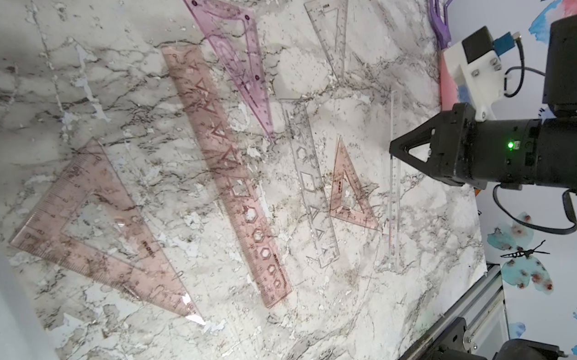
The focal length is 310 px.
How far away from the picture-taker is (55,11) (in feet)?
0.71

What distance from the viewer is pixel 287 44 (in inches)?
12.71

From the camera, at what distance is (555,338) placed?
50.6cm

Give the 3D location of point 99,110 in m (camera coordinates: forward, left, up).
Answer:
(0.221, 0.118, 0.040)

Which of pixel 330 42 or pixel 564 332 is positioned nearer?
pixel 330 42

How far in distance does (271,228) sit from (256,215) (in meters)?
0.02

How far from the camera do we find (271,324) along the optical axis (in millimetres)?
264

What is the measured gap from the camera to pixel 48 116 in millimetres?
205

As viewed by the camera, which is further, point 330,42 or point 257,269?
point 330,42

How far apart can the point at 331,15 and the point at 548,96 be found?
241 mm

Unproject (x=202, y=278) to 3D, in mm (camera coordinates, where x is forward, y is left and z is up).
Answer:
(239, 64, -71)

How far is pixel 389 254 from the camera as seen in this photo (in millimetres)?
375

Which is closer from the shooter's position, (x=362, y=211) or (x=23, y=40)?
(x=23, y=40)

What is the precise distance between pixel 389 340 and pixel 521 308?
411 millimetres

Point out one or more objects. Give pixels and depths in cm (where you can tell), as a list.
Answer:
- thin clear straight ruler [393, 209]
- clear stencil ruler [312, 185]
- large pink set square [96, 227]: 20.8 cm
- small pink set square [350, 190]: 34.8 cm
- purple set square [233, 57]: 28.4 cm
- clear set square [330, 28]

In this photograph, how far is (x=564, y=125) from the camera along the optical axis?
214 millimetres

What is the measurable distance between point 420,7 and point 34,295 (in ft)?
1.90

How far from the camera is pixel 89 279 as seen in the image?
201 mm
